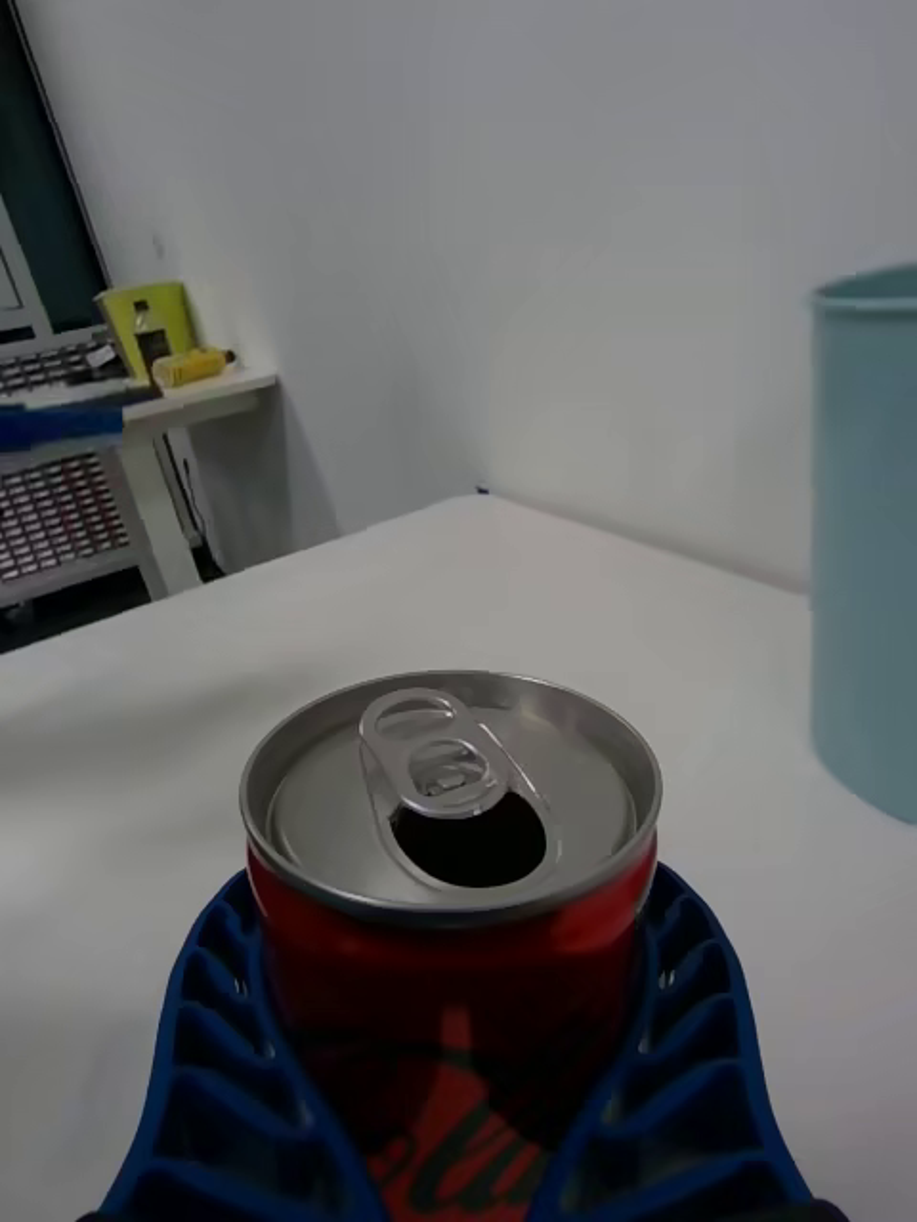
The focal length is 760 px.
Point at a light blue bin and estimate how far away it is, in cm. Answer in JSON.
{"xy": [864, 541], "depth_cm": 30.3}
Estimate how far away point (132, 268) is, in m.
2.419
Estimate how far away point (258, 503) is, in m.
2.085
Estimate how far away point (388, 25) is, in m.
0.762
